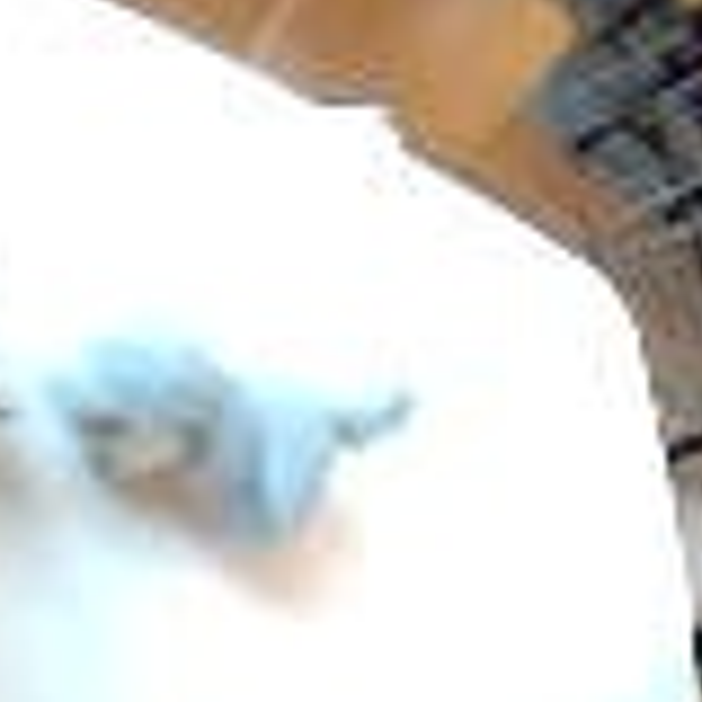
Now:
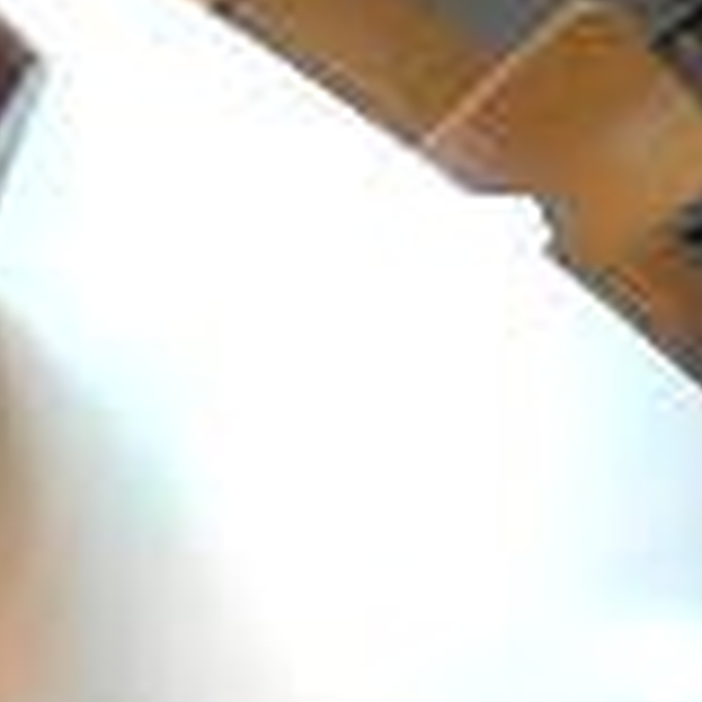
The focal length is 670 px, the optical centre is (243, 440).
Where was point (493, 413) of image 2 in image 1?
[309, 275]
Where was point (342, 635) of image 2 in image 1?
[139, 530]
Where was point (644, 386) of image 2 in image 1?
[500, 243]
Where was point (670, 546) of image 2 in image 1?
[560, 405]
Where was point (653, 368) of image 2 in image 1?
[509, 226]
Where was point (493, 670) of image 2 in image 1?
[350, 556]
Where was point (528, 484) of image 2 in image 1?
[365, 347]
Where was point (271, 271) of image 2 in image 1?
[18, 154]
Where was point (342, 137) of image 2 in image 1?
[104, 25]
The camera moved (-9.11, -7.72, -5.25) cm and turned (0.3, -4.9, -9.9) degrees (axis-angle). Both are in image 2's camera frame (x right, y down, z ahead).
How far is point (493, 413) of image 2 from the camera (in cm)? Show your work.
Match in image 1: (309, 275)
Lens distortion: too large to triangulate
Depth by eye ≈ 50.1 cm
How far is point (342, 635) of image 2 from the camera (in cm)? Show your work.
Match in image 1: (139, 530)
Lens distortion: small
Without the rotation = (139, 530) rotated by (-0.3, 4.9, 9.9) degrees = (183, 518)
Parallax in x = 183 - 342 = -159 px
Pixels from centre = 183 - 243 = -60 px
Depth = (focal length × move right - pixels from centre × move ahead) / parallax = (670 × (-9.11) - (-60) × (-5.25)) / (-159) = (-6103.7 - 315) / (-159) = -6418.7 / (-159) = 40.4 cm
